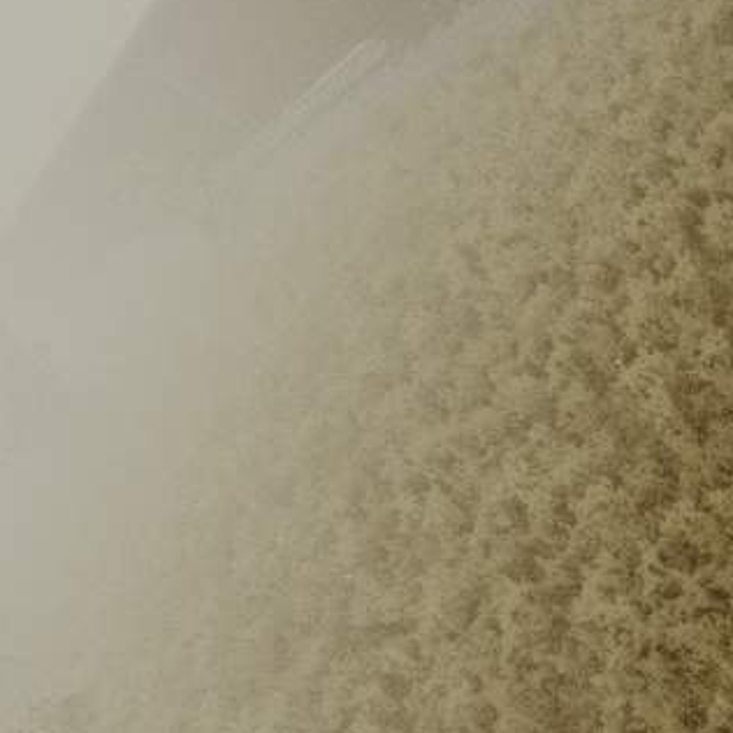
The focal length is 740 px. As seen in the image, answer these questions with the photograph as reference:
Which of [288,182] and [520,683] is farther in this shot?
[288,182]

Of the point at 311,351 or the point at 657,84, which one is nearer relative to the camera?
the point at 657,84

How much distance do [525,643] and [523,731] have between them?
760 millimetres

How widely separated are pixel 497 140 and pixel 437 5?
5.31m

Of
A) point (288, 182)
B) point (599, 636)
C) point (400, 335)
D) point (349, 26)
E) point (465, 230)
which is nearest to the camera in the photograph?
point (599, 636)

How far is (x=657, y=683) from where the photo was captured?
5803mm

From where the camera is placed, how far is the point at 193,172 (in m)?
24.6

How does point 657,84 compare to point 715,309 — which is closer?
point 715,309

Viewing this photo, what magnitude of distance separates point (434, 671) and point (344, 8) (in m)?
13.5

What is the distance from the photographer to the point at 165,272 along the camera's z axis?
101 ft

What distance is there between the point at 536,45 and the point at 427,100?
4008mm

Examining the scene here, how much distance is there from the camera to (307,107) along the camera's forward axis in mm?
23270

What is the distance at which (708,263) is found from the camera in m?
7.16

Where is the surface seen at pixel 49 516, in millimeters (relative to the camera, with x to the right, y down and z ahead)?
(-9450, 4355, 26378)

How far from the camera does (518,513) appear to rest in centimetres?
832

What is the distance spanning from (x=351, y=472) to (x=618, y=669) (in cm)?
562

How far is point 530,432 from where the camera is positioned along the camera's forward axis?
8.02 m

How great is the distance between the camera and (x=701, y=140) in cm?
721

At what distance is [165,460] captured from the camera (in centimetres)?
1834

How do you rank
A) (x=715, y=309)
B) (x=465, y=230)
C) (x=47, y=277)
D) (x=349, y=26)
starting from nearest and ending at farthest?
(x=715, y=309) → (x=465, y=230) → (x=349, y=26) → (x=47, y=277)

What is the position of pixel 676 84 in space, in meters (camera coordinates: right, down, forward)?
(3.88, -3.56, 8.48)

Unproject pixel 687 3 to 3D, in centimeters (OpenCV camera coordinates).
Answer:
(437, -499, 904)

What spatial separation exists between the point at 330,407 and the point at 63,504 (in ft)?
50.8
